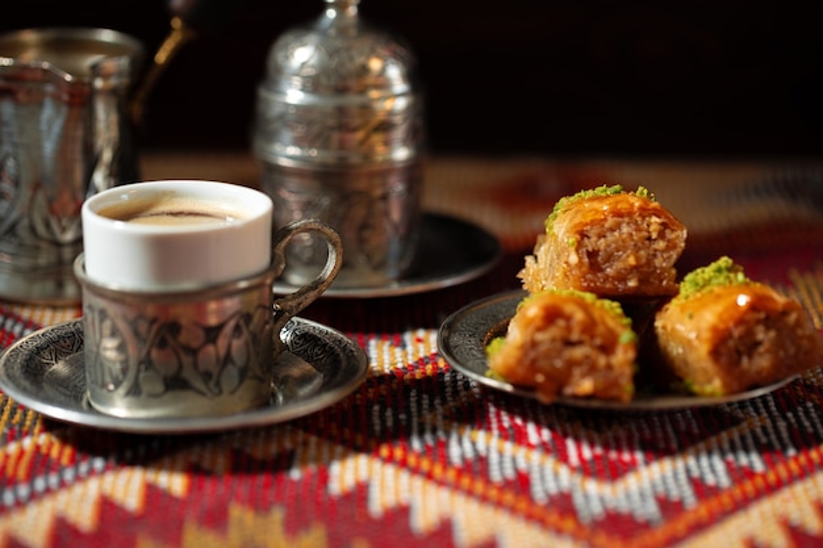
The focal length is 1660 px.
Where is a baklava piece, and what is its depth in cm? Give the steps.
Position in the image: (608, 246)
Edge pixels: (526, 256), (685, 238)
Span in the image = √((685 − 526)² + (256 − 238)²) = 160 px
True span ≈ 5.1 cm
Distance = focal length × true span / span in the image = 1660 × 5.1 / 160 = 52.9 cm
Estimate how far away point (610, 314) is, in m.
0.50
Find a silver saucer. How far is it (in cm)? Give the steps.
Position in the image: (493, 322)
Edge pixels: (438, 333), (788, 383)
Span in the image = √((788 − 438)² + (383 − 333)²) = 354 px
True span ≈ 11.6 cm
Distance = focal length × true span / span in the image = 1660 × 11.6 / 354 = 54.4 cm
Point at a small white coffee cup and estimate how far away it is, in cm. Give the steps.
Position in the image: (186, 297)
Edge pixels: (120, 415), (249, 189)
Span in the image = √((249 − 120)² + (415 − 189)²) = 260 px
True span ≈ 7.7 cm
Distance = focal length × true span / span in the image = 1660 × 7.7 / 260 = 49.2 cm
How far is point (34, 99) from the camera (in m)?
0.60
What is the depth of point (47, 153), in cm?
61.2
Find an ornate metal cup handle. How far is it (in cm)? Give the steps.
Position in the image: (313, 285)
Edge pixels: (278, 335), (320, 221)
Span in the image = √((320 − 278)² + (335 − 221)²) = 121 px
True span ≈ 3.9 cm
Distance = focal length × true span / span in the image = 1660 × 3.9 / 121 = 53.5 cm
